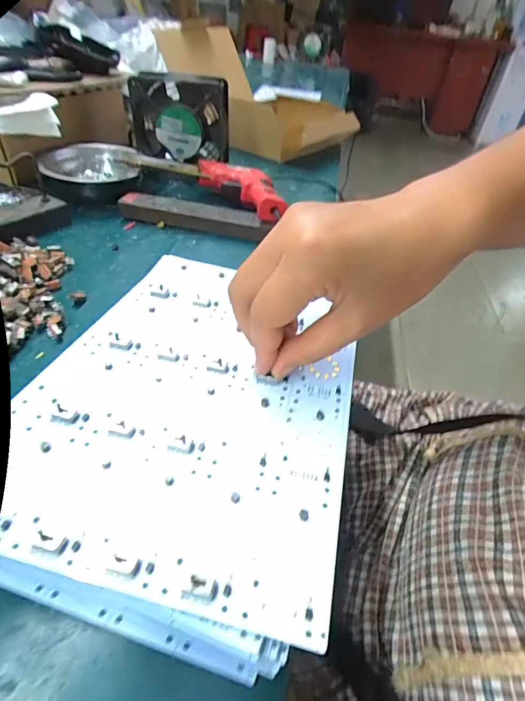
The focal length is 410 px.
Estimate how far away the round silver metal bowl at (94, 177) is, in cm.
50.2
